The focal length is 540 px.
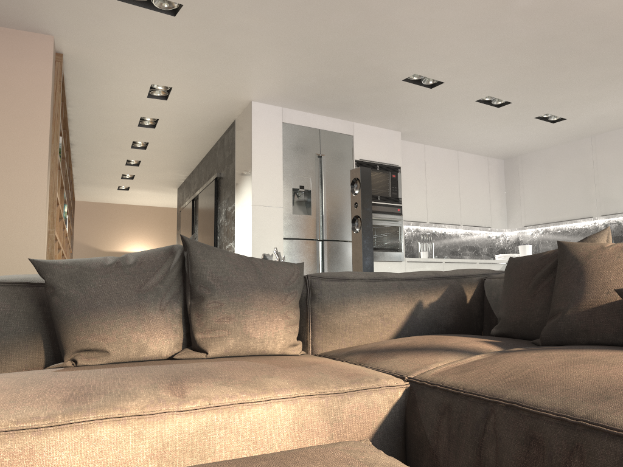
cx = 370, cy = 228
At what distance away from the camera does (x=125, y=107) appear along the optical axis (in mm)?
5316

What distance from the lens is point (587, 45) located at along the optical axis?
4.23m

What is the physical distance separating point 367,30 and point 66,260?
9.55 feet

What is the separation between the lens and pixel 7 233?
3.58m

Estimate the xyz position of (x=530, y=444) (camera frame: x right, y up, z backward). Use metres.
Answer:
(0.29, -0.39, -0.96)

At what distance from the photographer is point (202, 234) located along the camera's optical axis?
22.8 ft

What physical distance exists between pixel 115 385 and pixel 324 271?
434 centimetres

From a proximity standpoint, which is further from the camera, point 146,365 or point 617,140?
point 617,140

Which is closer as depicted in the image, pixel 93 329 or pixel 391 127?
pixel 93 329

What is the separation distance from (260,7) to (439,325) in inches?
98.8

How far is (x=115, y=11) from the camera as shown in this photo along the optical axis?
3542 mm

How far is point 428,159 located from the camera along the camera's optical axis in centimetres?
695

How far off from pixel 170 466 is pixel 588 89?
5.13 metres

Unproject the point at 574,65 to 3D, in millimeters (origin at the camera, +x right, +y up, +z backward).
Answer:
(1750, 1399, -4596)

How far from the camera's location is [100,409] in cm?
105

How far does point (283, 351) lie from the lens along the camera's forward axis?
5.60 ft

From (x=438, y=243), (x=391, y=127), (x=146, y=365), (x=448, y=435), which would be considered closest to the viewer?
(x=448, y=435)

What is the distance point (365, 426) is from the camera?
1.26 metres

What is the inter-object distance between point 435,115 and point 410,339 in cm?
430

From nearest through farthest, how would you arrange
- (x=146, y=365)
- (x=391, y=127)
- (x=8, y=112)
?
(x=146, y=365)
(x=8, y=112)
(x=391, y=127)

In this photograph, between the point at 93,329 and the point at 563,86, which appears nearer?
the point at 93,329

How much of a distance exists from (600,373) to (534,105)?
16.2 feet

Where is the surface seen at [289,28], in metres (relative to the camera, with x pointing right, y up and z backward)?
(-0.58, 1.43, -3.83)
